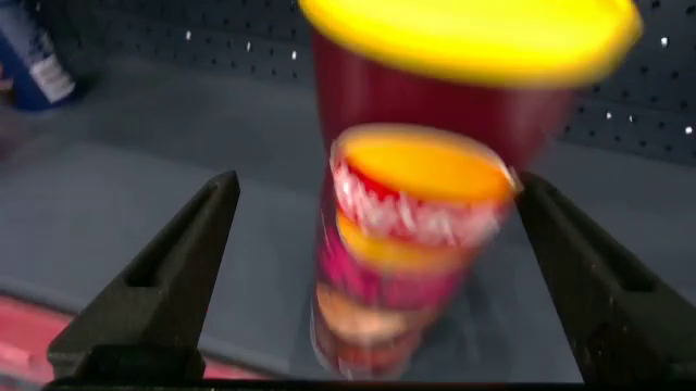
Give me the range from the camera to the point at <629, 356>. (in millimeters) 71 millimeters
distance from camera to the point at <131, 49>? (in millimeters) 440 millimeters
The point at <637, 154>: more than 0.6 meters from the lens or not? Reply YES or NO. NO
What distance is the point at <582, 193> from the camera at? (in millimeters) 335 millimeters
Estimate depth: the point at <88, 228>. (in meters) 0.27 meters
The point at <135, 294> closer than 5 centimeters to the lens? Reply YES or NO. NO
